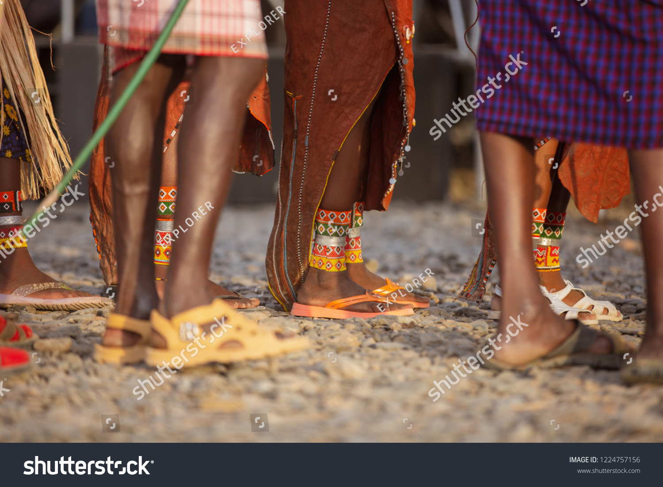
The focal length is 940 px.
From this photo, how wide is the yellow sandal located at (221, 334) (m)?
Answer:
0.10 m.
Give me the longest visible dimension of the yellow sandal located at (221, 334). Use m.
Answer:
0.26 m.
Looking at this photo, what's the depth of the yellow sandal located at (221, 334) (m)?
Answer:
1.55 m.
